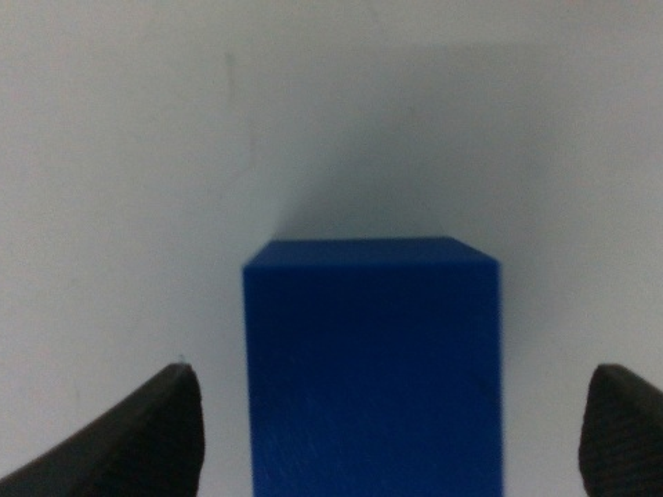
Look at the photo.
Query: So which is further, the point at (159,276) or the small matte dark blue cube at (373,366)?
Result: The point at (159,276)
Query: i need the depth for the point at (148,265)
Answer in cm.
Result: 16.9 cm
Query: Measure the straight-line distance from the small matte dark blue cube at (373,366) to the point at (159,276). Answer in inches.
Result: 3.1 in
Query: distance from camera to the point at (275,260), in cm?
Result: 12.6 cm
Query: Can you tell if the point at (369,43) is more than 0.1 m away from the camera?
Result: Yes
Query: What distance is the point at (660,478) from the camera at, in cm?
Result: 8.9 cm
